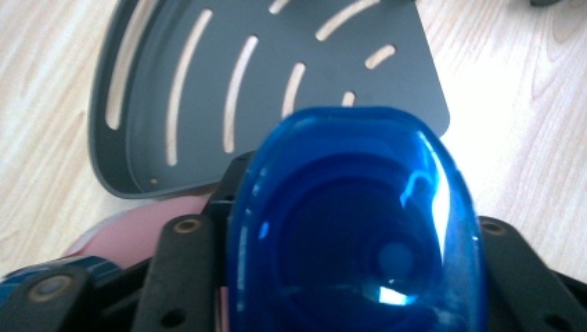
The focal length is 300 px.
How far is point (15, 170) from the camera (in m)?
0.209
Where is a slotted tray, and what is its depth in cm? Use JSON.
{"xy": [212, 65], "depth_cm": 21.5}
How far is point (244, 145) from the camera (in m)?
0.208
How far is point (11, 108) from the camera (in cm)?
21.6
